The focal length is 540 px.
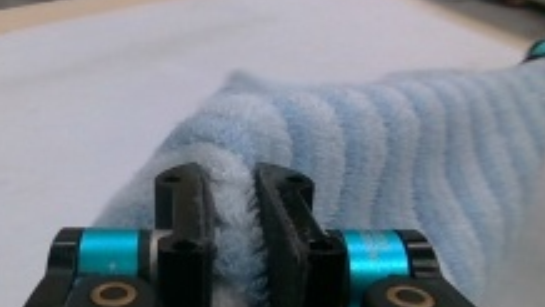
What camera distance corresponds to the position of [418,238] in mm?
89

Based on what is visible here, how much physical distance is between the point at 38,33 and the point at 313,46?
0.680ft

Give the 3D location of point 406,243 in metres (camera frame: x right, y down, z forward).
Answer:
(0.020, 0.014, 0.088)

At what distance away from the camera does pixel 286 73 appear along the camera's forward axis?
0.38 meters

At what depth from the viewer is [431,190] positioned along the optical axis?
0.20m

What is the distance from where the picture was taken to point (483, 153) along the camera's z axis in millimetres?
219

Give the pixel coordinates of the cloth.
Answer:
[381,148]

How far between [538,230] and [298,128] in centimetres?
19.0

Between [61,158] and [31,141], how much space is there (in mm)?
20

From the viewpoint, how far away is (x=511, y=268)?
26.8cm

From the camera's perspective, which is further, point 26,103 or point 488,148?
point 26,103

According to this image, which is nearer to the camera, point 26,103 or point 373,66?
point 26,103

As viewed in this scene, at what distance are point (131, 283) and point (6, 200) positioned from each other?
170mm

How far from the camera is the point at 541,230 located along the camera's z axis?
30.2 centimetres

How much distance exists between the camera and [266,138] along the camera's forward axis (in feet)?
0.50

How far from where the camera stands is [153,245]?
8.2 cm

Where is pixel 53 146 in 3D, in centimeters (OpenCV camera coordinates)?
(-10.7, -0.4, 25.2)

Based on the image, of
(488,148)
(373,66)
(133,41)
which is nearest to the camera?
(488,148)
